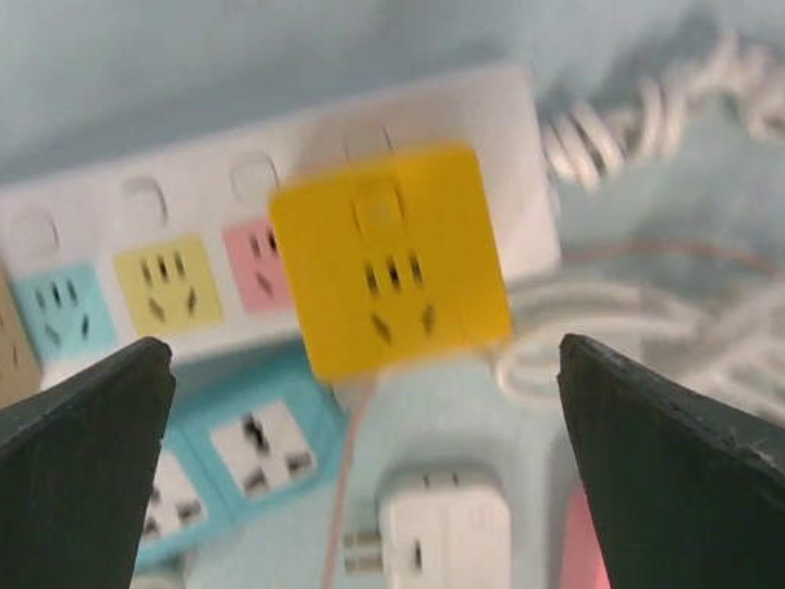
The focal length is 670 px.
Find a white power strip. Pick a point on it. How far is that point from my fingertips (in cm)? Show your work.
Where the fingertips would meet: pixel (364, 351), depth ≈ 14.9 cm
White power strip: pixel (150, 218), depth ≈ 23.9 cm
Forward = object depth - fingertip depth = 23.9 - 14.9 = 9.0 cm
Right of the fingertips ≈ -7.8 cm
Down from the fingertips ≈ -3.8 cm
Total distance = √(forward² + right² + down²) = √(9.0² + (-7.8)² + (-3.8)²) = 12.5 cm
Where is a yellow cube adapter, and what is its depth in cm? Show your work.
Location: (381, 225)
Opposite edges: (290, 284), (492, 234)
Apparent size = √((492 - 290)² + (284 - 234)²) = 208 px
Physical size ≈ 5.7 cm
Depth = focal length × physical size / apparent size = 670 × 5.7 / 208 = 18.4 cm
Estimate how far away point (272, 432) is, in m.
0.258
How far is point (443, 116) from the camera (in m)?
0.233
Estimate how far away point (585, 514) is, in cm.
26.5
